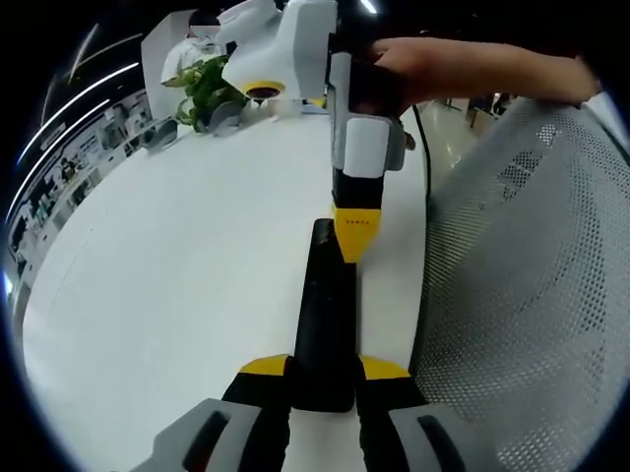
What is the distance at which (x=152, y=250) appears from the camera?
0.612 feet

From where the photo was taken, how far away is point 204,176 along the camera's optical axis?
0.28m

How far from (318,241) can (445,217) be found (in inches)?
5.07

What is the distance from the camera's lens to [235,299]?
0.498ft

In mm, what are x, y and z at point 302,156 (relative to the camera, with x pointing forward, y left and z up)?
(298, 35, 144)

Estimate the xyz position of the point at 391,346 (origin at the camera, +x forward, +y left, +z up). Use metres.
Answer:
(0.122, -0.043, -0.064)

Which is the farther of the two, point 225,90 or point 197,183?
point 225,90

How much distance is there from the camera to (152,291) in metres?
0.15

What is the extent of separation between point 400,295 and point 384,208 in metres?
0.10

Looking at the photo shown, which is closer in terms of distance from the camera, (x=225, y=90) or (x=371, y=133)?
(x=371, y=133)

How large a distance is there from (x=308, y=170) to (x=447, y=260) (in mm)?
205

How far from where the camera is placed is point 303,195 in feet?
0.76

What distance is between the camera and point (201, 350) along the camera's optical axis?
0.12 metres

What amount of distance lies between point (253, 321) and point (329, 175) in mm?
198

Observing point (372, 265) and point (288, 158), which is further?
point (288, 158)

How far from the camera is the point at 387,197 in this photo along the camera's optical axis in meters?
0.22

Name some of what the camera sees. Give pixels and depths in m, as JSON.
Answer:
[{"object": "black remote control", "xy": [323, 324], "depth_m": 0.115}, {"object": "white table", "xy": [167, 276], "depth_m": 0.164}]

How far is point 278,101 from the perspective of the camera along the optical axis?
44.7cm
